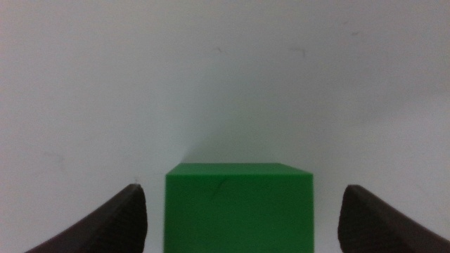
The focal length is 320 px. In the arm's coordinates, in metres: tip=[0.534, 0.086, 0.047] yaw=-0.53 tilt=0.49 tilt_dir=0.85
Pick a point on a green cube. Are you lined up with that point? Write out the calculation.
Green cube: at (239, 206)
Where the gripper would land: (239, 213)
Offset right in the picture ≈ -0.001 m
Offset up in the picture ≈ 0.004 m
Picture right, in the arm's axes = (cos(yaw), sin(yaw)) = (cos(-0.53), sin(-0.53)) = (0.863, -0.506)
Picture up, in the arm's axes = (-sin(yaw), cos(yaw)) = (0.506, 0.863)
Move = offset right × picture right + offset up × picture up = -0.001 × (0.863, -0.506) + 0.004 × (0.506, 0.863) = (0.001, 0.004) m
Goal = tip + move = (0.534, 0.086) + (0.001, 0.004) = (0.535, 0.090) m
Length of the move = √(0.001² + 0.004²) = 0.004 m
Lined up (within 0.02 m)? 0.004 < 0.02, so yes
